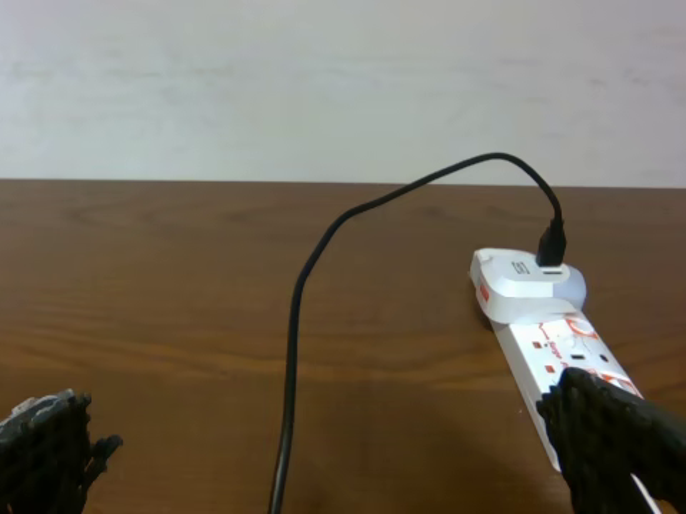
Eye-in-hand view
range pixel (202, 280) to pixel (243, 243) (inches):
2.9
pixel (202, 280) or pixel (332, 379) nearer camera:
pixel (332, 379)
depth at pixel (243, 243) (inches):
18.9
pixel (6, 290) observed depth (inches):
15.7
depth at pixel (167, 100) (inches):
22.4
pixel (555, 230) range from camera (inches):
13.3
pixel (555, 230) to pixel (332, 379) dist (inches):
7.4
